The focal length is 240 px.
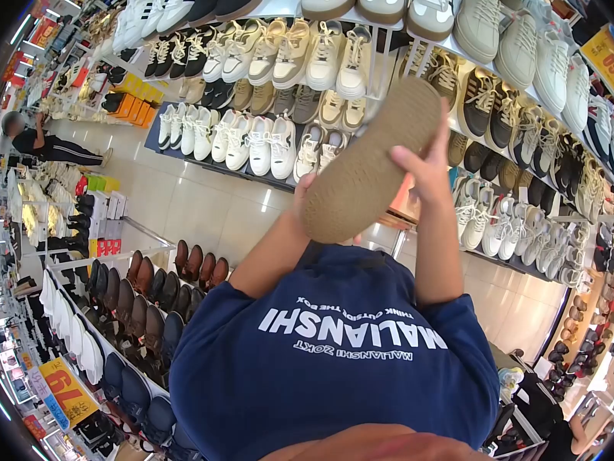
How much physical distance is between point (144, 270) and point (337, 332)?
4.377 ft

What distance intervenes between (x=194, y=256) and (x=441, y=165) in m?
1.67

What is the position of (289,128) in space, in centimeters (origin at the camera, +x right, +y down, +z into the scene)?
(-7.8, -43.7, 94.8)

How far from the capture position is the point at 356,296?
1.086 ft

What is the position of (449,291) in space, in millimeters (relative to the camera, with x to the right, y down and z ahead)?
(251, 109, 353)

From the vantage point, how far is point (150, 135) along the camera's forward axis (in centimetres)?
117.1

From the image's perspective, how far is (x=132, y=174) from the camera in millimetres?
2309

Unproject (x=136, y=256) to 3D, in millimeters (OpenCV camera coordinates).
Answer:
(-1025, 159, 1141)

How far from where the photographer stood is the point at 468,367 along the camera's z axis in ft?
0.65

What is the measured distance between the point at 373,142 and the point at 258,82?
0.62 meters

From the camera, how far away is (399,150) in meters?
0.27

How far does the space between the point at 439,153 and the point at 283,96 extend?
2.968ft

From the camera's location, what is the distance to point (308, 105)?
941mm

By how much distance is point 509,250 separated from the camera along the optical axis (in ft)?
2.63

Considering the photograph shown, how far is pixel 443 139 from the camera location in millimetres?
276

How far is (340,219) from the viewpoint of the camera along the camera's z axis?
0.32 metres
